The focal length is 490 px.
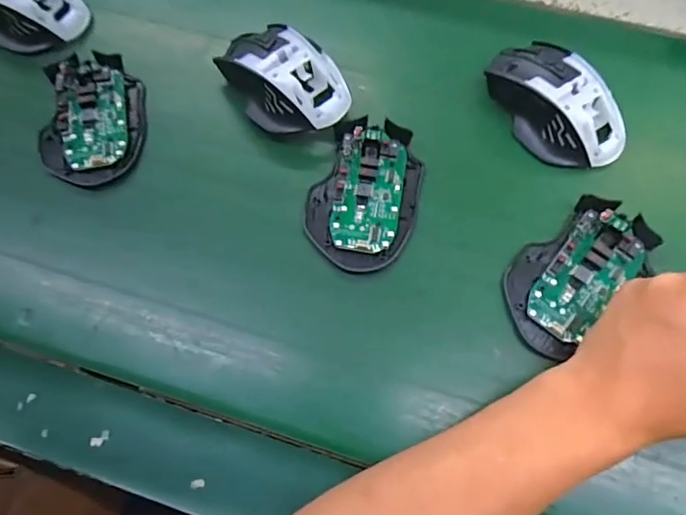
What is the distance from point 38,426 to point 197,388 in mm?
88

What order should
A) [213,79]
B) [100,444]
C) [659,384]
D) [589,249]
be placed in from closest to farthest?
1. [659,384]
2. [100,444]
3. [589,249]
4. [213,79]

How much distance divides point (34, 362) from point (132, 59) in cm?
24.4

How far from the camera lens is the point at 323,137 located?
37.6cm

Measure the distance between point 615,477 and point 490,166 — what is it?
21.7 centimetres

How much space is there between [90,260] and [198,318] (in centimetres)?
8.5

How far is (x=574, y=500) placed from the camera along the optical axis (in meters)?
0.270

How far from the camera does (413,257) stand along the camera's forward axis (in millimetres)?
325

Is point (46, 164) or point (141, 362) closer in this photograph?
point (141, 362)

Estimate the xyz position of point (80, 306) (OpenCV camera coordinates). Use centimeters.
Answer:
(-16.6, 3.1, 30.8)

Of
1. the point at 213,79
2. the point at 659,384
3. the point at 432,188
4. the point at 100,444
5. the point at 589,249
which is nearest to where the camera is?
the point at 659,384

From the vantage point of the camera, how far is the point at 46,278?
0.315 meters

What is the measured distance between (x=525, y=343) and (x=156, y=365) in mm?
228

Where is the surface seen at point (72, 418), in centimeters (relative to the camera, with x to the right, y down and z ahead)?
(-15.5, 9.2, 28.0)

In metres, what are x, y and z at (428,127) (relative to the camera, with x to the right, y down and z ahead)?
(0.065, -0.099, 0.370)

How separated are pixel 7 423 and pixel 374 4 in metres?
0.410

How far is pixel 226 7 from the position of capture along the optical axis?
426 mm

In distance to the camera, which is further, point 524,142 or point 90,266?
point 524,142

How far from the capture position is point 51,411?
0.281 meters

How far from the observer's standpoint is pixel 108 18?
0.419 meters

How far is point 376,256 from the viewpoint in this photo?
0.322 m

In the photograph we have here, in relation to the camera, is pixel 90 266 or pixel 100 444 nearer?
pixel 100 444

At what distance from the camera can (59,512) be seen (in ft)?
1.354
